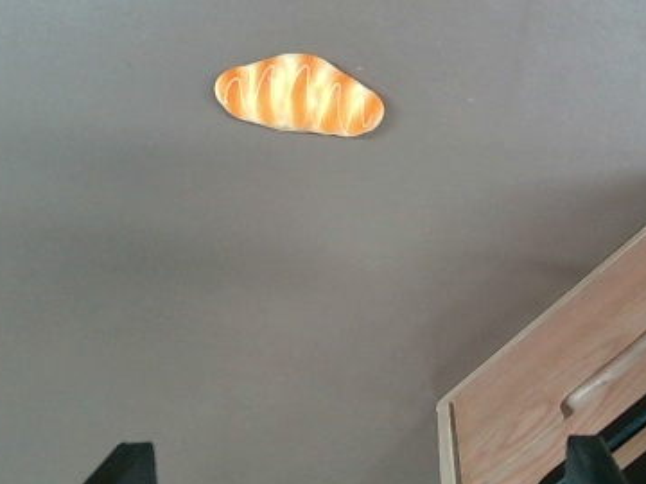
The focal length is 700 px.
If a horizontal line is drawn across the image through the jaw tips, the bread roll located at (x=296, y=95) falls above it.
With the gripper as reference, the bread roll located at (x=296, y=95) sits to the left.
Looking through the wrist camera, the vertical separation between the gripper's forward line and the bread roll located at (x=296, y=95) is 6.5 centimeters up.
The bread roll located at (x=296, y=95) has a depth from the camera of 55.1 centimeters.
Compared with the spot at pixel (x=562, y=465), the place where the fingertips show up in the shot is higher.
